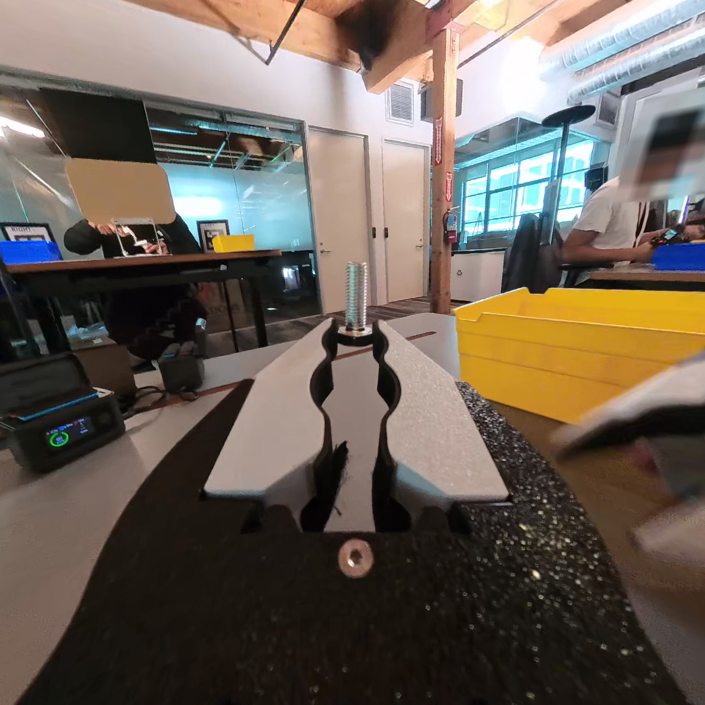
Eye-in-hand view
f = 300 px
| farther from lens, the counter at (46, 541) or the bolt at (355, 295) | counter |
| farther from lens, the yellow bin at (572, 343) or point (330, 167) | point (330, 167) |
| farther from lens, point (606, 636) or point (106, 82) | point (106, 82) |
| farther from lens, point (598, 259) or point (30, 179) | point (30, 179) |
